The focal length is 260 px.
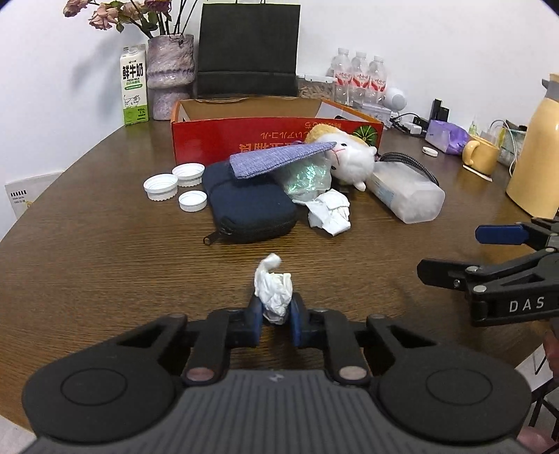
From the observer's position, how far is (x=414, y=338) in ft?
0.25

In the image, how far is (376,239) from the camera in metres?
0.24

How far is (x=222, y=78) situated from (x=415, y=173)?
0.53 metres

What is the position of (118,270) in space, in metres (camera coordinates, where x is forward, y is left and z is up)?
(0.185, 0.130, -0.030)

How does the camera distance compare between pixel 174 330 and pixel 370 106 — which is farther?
pixel 370 106

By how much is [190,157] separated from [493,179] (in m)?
0.68

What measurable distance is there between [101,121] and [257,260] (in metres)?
0.82

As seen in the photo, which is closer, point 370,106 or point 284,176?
point 284,176

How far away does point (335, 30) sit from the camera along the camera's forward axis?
0.60m

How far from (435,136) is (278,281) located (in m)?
0.70

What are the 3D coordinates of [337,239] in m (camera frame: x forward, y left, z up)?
(0.236, -0.055, -0.005)

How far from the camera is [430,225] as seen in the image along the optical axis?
0.884ft

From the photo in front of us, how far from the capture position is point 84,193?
0.28m

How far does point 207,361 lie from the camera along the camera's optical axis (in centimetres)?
6.4

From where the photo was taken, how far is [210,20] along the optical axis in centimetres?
47.1

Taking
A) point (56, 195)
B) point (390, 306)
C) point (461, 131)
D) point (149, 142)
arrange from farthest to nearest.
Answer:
point (461, 131) > point (149, 142) > point (56, 195) > point (390, 306)

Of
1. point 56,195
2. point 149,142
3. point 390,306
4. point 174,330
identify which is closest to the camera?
point 174,330

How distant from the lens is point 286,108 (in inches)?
21.09

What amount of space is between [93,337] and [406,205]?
1.007ft

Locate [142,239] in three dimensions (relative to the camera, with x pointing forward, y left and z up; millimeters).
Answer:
(219, 125, -5)

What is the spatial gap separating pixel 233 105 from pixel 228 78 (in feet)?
0.48

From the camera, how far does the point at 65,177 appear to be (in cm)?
32.9

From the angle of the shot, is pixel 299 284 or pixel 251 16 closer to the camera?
pixel 299 284
